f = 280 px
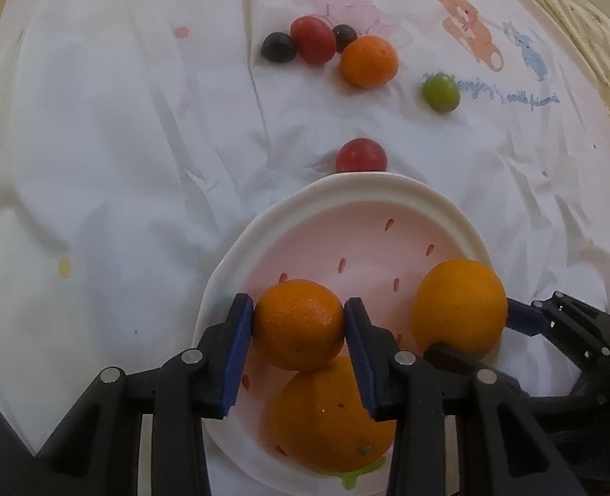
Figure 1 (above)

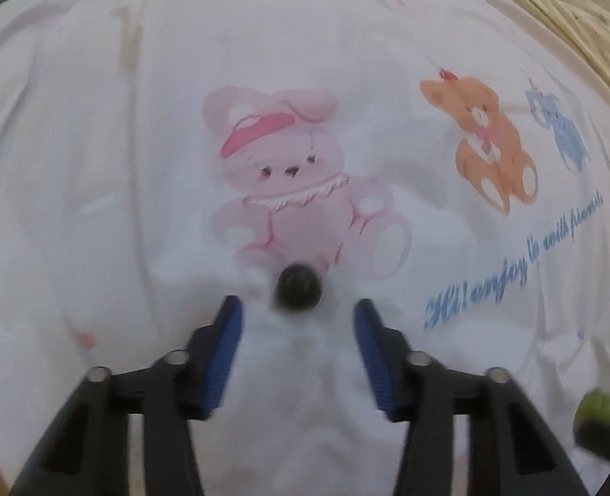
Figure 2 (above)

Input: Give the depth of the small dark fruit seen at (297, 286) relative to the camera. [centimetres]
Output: 14.6 cm.
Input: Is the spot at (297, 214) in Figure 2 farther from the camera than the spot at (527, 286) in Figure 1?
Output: No.
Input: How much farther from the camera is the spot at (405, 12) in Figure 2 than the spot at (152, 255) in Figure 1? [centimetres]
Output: 9.4 cm.
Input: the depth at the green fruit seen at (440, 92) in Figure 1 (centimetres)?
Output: 18.0 cm.
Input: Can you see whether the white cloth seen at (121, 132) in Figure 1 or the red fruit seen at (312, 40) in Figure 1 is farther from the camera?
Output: The red fruit.
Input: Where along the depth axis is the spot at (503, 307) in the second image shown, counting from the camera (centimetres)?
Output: 15.5 cm.
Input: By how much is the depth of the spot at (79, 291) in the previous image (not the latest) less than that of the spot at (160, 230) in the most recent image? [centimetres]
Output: 4.1 cm.
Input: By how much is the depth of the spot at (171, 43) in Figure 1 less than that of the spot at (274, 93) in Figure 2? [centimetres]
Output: 4.4 cm.
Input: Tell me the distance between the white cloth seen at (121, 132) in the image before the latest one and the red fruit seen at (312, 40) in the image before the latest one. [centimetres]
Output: 13.7 cm.
